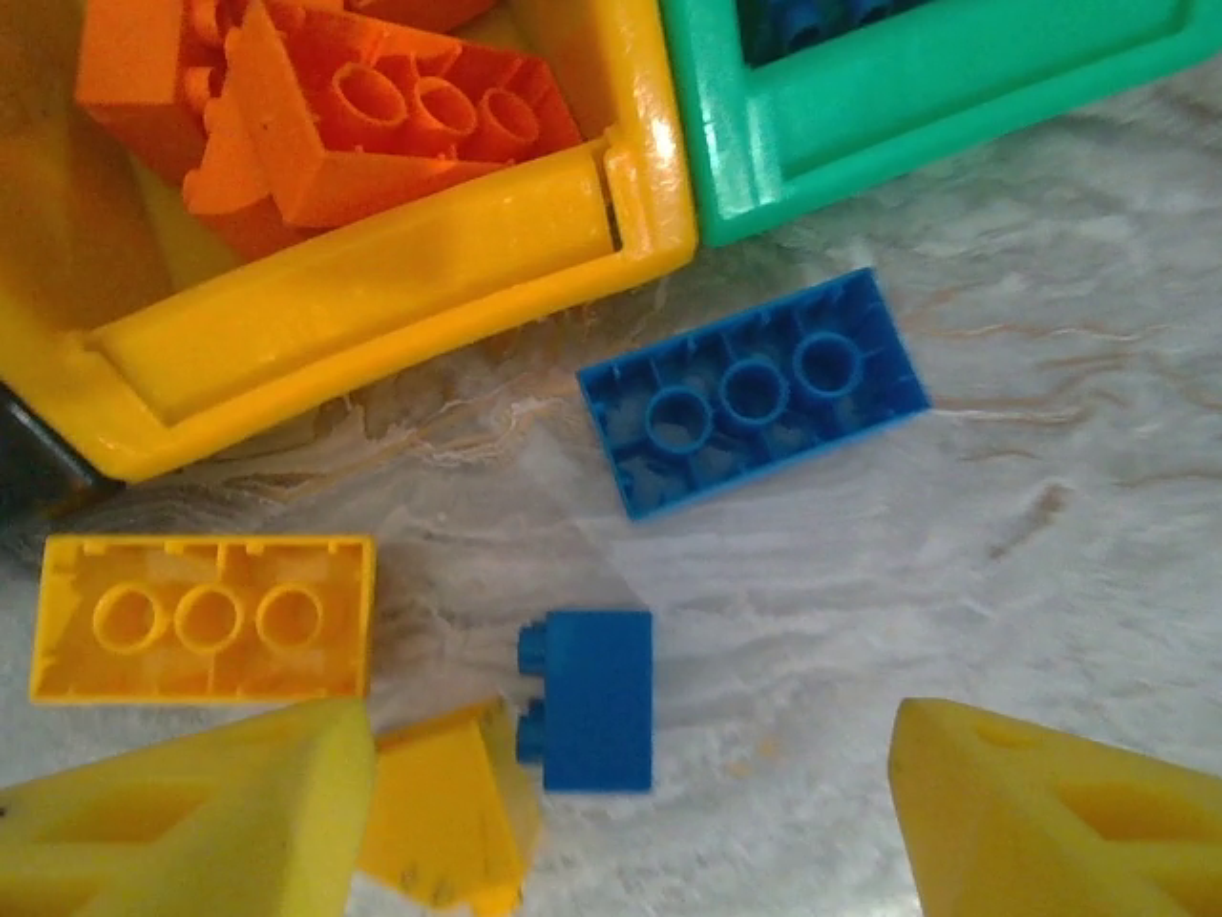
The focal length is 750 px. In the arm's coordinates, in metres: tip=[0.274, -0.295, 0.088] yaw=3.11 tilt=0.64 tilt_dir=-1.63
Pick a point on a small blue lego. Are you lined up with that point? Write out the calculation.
Small blue lego: pixel (587, 700)
Spot straight below the gripper: (627, 702)
Error right in the picture ~ -0.008 m
Error up in the picture ~ 0.000 m
Picture right, in the arm's axes = (cos(yaw), sin(yaw)) = (cos(3.11), sin(3.11)) = (-1.000, 0.032)
Picture up, in the arm's axes = (-sin(yaw), cos(yaw)) = (-0.032, -1.000)
Move = error right * picture right + error up * picture up = -0.008 * (-1.000, 0.032) + 0.000 * (-0.032, -1.000) = (0.008, 0.000) m
New position = tip + move = (0.274, -0.295) + (0.008, 0.000) = (0.282, -0.295) m
Distance to move = sqrt(0.008**2 + 0.000**2) = 0.008 m
Lined up (within 0.02 m)? 0.008 < 0.02, so yes
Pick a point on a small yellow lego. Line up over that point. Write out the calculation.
Small yellow lego: pixel (447, 812)
Spot straight below the gripper: (627, 702)
Error right in the picture ~ -0.031 m
Error up in the picture ~ -0.019 m
Picture right, in the arm's axes = (cos(yaw), sin(yaw)) = (cos(3.11), sin(3.11)) = (-1.000, 0.032)
Picture up, in the arm's axes = (-sin(yaw), cos(yaw)) = (-0.032, -1.000)
Move = error right * picture right + error up * picture up = -0.031 * (-1.000, 0.032) + (-0.019) * (-0.032, -1.000) = (0.032, 0.018) m
New position = tip + move = (0.274, -0.295) + (0.032, 0.018) = (0.306, -0.277) m
Distance to move = sqrt(0.032**2 + 0.018**2) = 0.037 m
Lined up before moving (within 0.02 m)? 0.037 >= 0.02, so no
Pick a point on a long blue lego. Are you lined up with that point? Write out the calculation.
Long blue lego: pixel (751, 392)
Spot straight below the gripper: (627, 702)
Error right in the picture ~ 0.025 m
Error up in the picture ~ 0.060 m
Picture right, in the arm's axes = (cos(yaw), sin(yaw)) = (cos(3.11), sin(3.11)) = (-1.000, 0.032)
Picture up, in the arm's axes = (-sin(yaw), cos(yaw)) = (-0.032, -1.000)
Move = error right * picture right + error up * picture up = 0.025 * (-1.000, 0.032) + 0.060 * (-0.032, -1.000) = (-0.027, -0.059) m
New position = tip + move = (0.274, -0.295) + (-0.027, -0.059) = (0.247, -0.354) m
Distance to move = sqrt((-0.027)**2 + (-0.059)**2) = 0.065 m
Lined up (within 0.02 m)? 0.065 >= 0.02, so no
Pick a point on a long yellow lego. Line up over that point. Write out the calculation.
Long yellow lego: pixel (207, 614)
Spot straight below the gripper: (627, 702)
Error right in the picture ~ -0.083 m
Error up in the picture ~ 0.015 m
Picture right, in the arm's axes = (cos(yaw), sin(yaw)) = (cos(3.11), sin(3.11)) = (-1.000, 0.032)
Picture up, in the arm's axes = (-sin(yaw), cos(yaw)) = (-0.032, -1.000)
Move = error right * picture right + error up * picture up = -0.083 * (-1.000, 0.032) + 0.015 * (-0.032, -1.000) = (0.083, -0.018) m
New position = tip + move = (0.274, -0.295) + (0.083, -0.018) = (0.357, -0.313) m
Distance to move = sqrt(0.083**2 + (-0.018)**2) = 0.085 m
Lined up before moving (within 0.02 m)? 0.085 >= 0.02, so no
